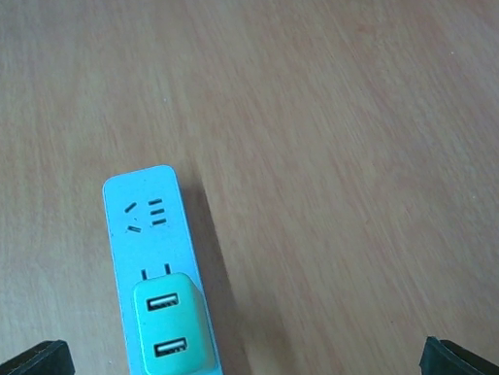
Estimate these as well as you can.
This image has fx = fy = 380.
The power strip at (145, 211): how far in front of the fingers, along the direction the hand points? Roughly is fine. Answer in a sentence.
The power strip at (145, 211) lies ahead of the gripper tips, along the gripper axis, by 13 cm.
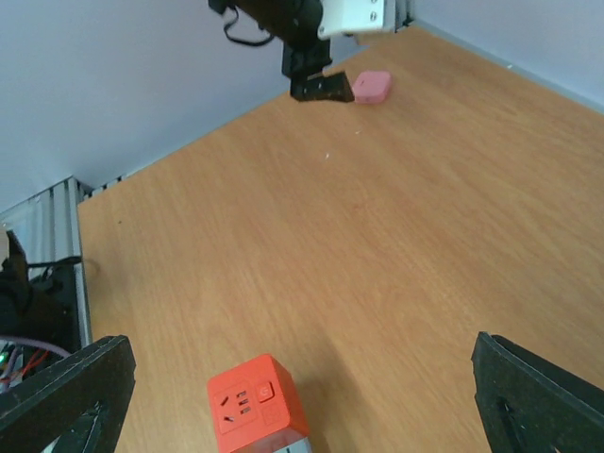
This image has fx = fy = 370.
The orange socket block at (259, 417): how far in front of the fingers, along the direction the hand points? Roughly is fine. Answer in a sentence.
The orange socket block at (259, 417) lies ahead of the gripper tips, along the gripper axis, by 11 cm.
